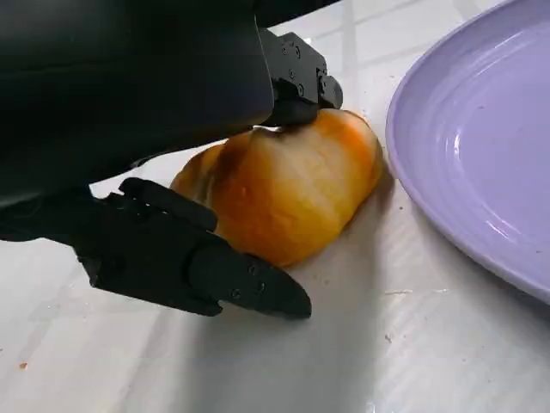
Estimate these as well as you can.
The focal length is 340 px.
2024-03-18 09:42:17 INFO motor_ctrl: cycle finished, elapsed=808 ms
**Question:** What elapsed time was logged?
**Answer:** 808 ms

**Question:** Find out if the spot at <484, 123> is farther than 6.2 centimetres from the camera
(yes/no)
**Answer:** yes

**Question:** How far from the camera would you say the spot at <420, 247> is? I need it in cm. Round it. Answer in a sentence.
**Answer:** Looking through the camera, the spot at <420, 247> is about 13 centimetres away.

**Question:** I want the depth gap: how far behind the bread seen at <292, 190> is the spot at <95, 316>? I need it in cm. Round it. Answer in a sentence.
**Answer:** The additional distance from the camera to the spot at <95, 316>, beyond the bread seen at <292, 190>, is 6 centimetres.

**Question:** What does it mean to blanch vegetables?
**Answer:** Boil briefly, then cool in ice water.

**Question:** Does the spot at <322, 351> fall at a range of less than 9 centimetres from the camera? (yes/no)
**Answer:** no

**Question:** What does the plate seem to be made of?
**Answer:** Plastic

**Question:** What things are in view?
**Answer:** A black robot gripper, a bread roll and a purple plate on a white surface.

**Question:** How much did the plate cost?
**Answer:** Can't tell from the photo.

